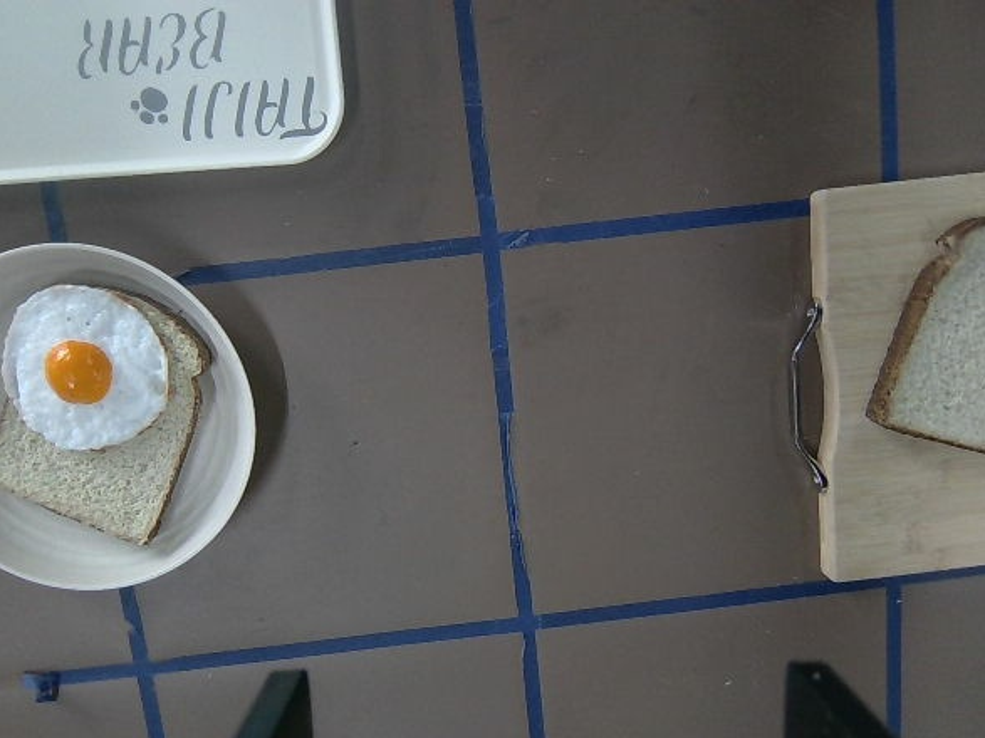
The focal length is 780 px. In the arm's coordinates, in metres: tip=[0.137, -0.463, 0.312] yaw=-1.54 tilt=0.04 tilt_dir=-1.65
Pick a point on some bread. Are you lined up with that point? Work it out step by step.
Bread: pixel (945, 386)
Spot straight below the gripper: (488, 439)
Error right in the picture ~ 0.265 m
Error up in the picture ~ 0.027 m
Picture right, in the arm's axes = (cos(yaw), sin(yaw)) = (cos(-1.54), sin(-1.54)) = (0.031, -1.000)
Picture up, in the arm's axes = (-sin(yaw), cos(yaw)) = (1.000, 0.031)
Move = error right * picture right + error up * picture up = 0.265 * (0.031, -1.000) + 0.027 * (1.000, 0.031) = (0.035, -0.264) m
New position = tip + move = (0.137, -0.463) + (0.035, -0.264) = (0.172, -0.727) m
Distance to move = sqrt(0.035**2 + (-0.264)**2) = 0.266 m
Lined up (within 0.02 m)? 0.266 >= 0.02, so no
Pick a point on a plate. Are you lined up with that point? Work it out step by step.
Plate: pixel (17, 535)
Spot straight below the gripper: (488, 439)
Error right in the picture ~ -0.279 m
Error up in the picture ~ -0.047 m
Picture right, in the arm's axes = (cos(yaw), sin(yaw)) = (cos(-1.54), sin(-1.54)) = (0.031, -1.000)
Picture up, in the arm's axes = (-sin(yaw), cos(yaw)) = (1.000, 0.031)
Move = error right * picture right + error up * picture up = -0.279 * (0.031, -1.000) + (-0.047) * (1.000, 0.031) = (-0.056, 0.278) m
New position = tip + move = (0.137, -0.463) + (-0.056, 0.278) = (0.081, -0.185) m
Distance to move = sqrt((-0.056)**2 + 0.278**2) = 0.284 m
Lined up (within 0.02 m)? 0.284 >= 0.02, so no
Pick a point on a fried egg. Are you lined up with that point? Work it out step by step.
Fried egg: pixel (84, 368)
Spot straight below the gripper: (488, 439)
Error right in the picture ~ -0.222 m
Error up in the picture ~ 0.052 m
Picture right, in the arm's axes = (cos(yaw), sin(yaw)) = (cos(-1.54), sin(-1.54)) = (0.031, -1.000)
Picture up, in the arm's axes = (-sin(yaw), cos(yaw)) = (1.000, 0.031)
Move = error right * picture right + error up * picture up = -0.222 * (0.031, -1.000) + 0.052 * (1.000, 0.031) = (0.045, 0.224) m
New position = tip + move = (0.137, -0.463) + (0.045, 0.224) = (0.182, -0.239) m
Distance to move = sqrt(0.045**2 + 0.224**2) = 0.228 m
Lined up (within 0.02 m)? 0.228 >= 0.02, so no
